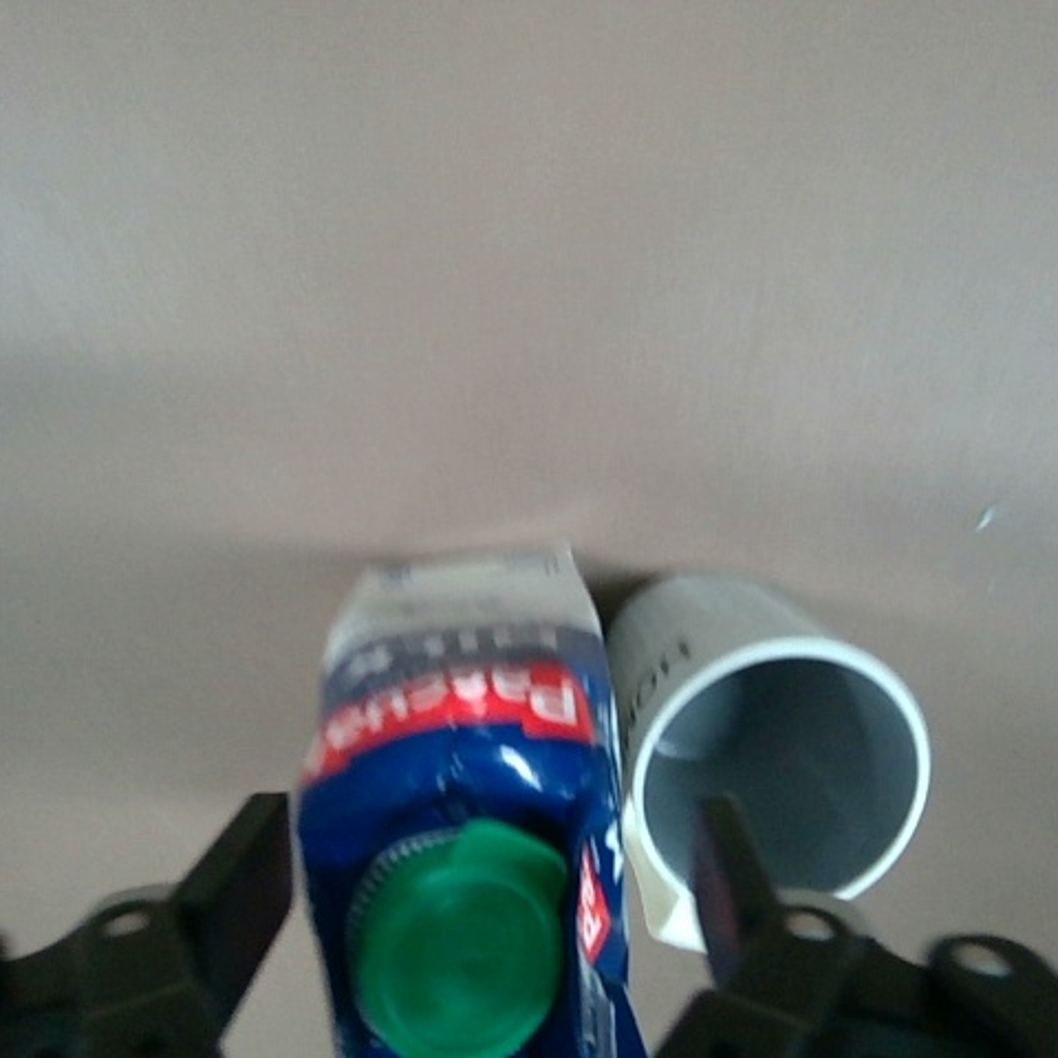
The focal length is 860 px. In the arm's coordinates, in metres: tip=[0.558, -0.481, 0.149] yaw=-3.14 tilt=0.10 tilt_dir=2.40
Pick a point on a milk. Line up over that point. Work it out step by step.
Milk: at (463, 774)
Going straight down, the gripper lands at: (491, 861)
Offset right in the image ≈ -0.004 m
Offset up in the image ≈ 0.023 m
Image right, in the arm's axes = (cos(yaw), sin(yaw)) = (cos(-3.14), sin(-3.14)) = (-1.000, -0.002)
Image up, in the arm's axes = (-sin(yaw), cos(yaw)) = (0.002, -1.000)
Move = offset right * image right + offset up * image up = -0.004 * (-1.000, -0.002) + 0.023 * (0.002, -1.000) = (0.004, -0.023) m
Goal = tip + move = (0.558, -0.481) + (0.004, -0.023) = (0.562, -0.504) m
Distance to move = sqrt(0.004^2 + (-0.023)^2) = 0.023 m
Lined up already (within 0.02 m)? 0.023 >= 0.02, so no
